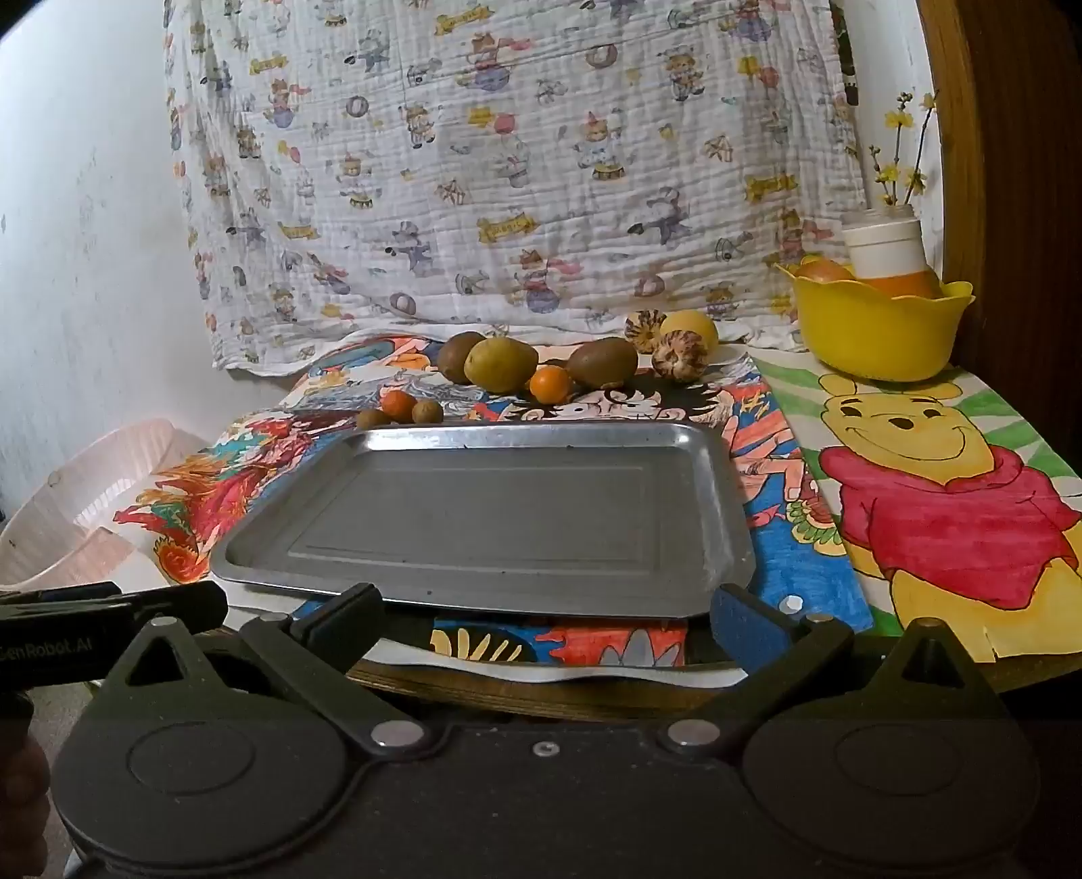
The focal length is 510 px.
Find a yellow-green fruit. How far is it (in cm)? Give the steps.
Pixel: (501, 364)
Edge pixels: (487, 391), (512, 340)
Size in the image = sqrt((512 - 487)**2 + (391 - 340)**2) = 57 px
Real size ~ 5.4 cm
Distance = focal length * real size / size in the image = 510 * 5.4 / 57 = 48.3 cm
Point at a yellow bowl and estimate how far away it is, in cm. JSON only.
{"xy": [865, 334], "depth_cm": 37.8}
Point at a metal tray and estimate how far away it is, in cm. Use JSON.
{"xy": [580, 517], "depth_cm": 29.1}
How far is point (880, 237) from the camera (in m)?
0.34
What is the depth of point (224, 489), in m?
0.37
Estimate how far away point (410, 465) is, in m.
0.37
